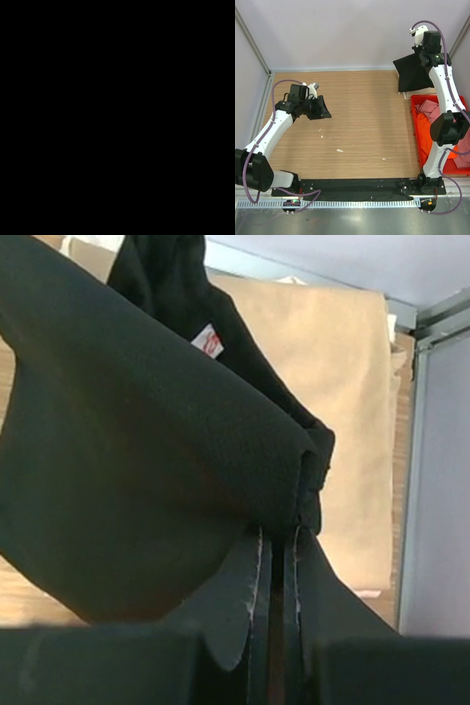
Operator: the depth at the flat tan t-shirt seen at 339,386? Report lengths in cm. Round it.
Robot: Approx. 45 centimetres
Operator: Based on this photo, what's the distance between point 400,420 and the flat tan t-shirt seen at 339,386? Report lengths in cm. Round it.
Robot: Approx. 13 centimetres
Operator: what is distance of point 400,420 to the camera
Report lengths in cm. Round it.
Robot: Approx. 55 centimetres
Operator: please estimate depth for point 343,473
Report lengths in cm. Round it.
Robot: Approx. 44 centimetres
